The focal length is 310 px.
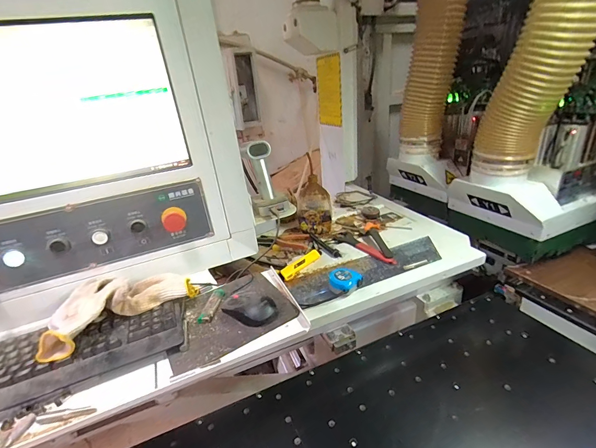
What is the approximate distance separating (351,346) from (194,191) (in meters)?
0.763

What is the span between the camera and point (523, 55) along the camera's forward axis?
72.1 cm

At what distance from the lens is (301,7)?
48.43 inches

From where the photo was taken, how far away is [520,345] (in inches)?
28.68

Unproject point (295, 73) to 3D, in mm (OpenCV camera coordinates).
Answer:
(-19, -1228, 2548)

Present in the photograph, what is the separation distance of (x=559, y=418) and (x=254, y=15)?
2.736m

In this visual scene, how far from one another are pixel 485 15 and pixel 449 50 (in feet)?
1.219

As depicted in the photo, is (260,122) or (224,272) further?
(260,122)

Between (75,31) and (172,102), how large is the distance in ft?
0.527

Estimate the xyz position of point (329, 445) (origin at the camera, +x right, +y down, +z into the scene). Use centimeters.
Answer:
(5.7, 40.1, 56.4)

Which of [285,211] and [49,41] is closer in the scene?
[49,41]

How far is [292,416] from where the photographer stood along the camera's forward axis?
623 mm

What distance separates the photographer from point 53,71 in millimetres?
479

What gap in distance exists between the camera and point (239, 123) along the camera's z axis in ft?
6.632

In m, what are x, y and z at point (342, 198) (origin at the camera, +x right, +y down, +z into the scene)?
(0.185, -0.109, 1.308)

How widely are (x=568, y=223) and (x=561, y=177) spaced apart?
0.554 feet

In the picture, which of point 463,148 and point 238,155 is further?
point 463,148

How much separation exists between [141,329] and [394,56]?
166.0 cm

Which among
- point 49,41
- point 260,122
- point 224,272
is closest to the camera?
point 49,41

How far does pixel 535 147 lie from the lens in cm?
91.5

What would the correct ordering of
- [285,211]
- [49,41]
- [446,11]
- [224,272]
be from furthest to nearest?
[446,11] > [224,272] > [285,211] > [49,41]

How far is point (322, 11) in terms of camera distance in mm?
1232

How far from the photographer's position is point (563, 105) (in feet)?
2.980
